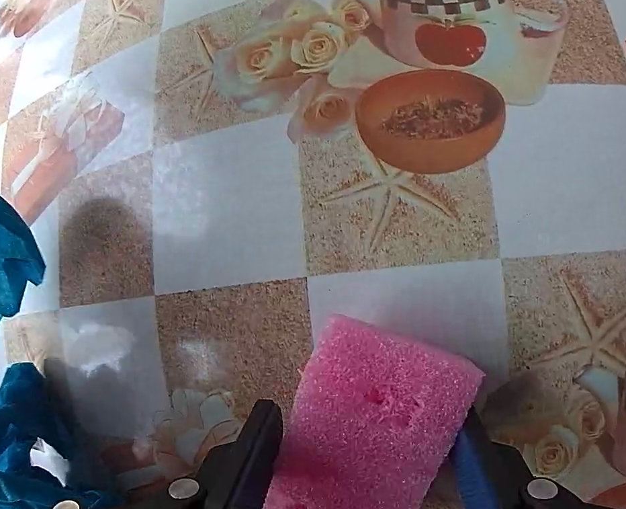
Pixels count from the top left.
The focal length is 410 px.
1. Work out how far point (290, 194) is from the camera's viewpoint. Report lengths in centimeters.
The camera is 14.5 cm from point (290, 194).
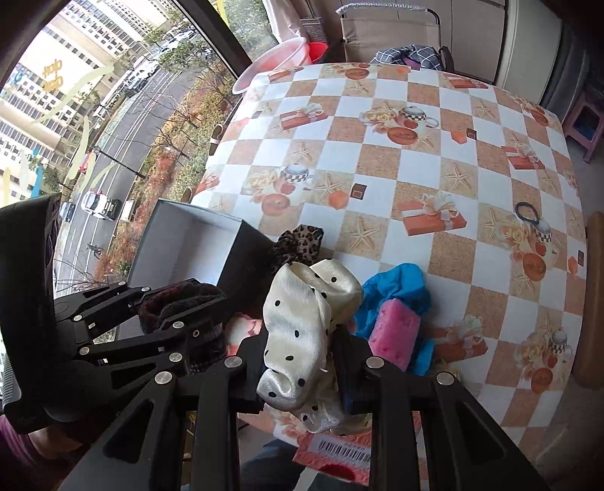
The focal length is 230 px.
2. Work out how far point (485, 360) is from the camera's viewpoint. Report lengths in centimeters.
The camera is 21.4 cm from point (485, 360).
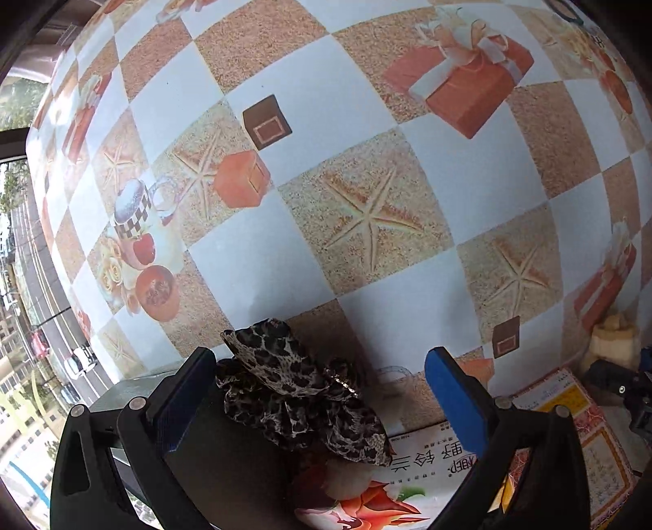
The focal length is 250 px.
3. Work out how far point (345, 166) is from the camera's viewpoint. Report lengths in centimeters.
The camera is 10.3 cm from point (345, 166).
